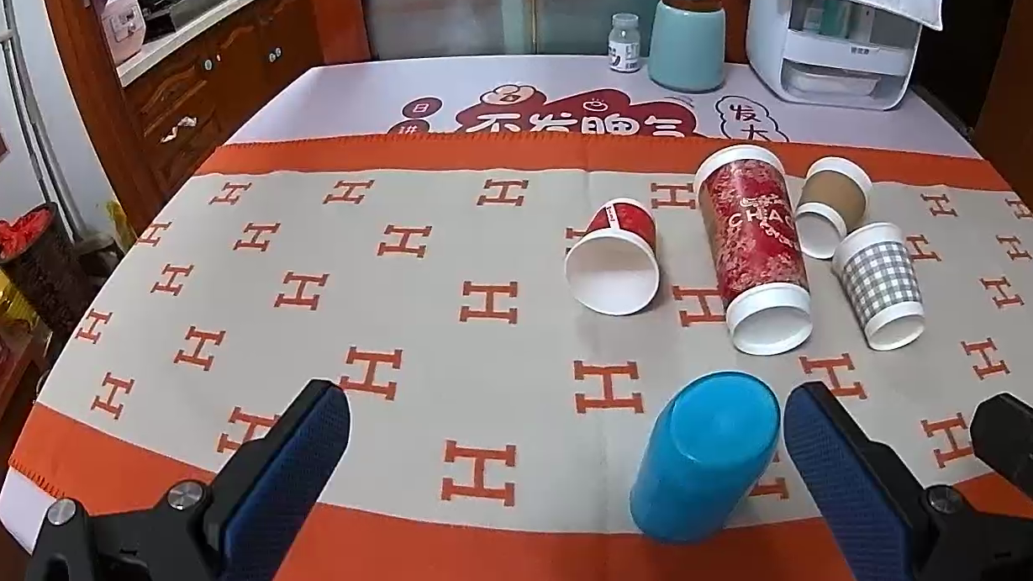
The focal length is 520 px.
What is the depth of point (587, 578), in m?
0.235
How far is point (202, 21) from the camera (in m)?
1.231
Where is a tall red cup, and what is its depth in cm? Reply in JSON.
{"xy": [742, 180], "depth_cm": 38.7}
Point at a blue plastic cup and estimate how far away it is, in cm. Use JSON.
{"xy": [714, 438], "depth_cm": 20.4}
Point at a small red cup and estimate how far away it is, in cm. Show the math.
Pixel: (612, 271)
Opposite edges: (566, 256), (656, 256)
Apparent span = 656 - 566 = 90 px
True span: about 6.2 cm
Depth = focal length * true span / apparent span = 520 * 6.2 / 90 = 35.8 cm
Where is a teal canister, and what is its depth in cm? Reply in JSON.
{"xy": [687, 58], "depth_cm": 64.9}
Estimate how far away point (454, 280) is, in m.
0.410
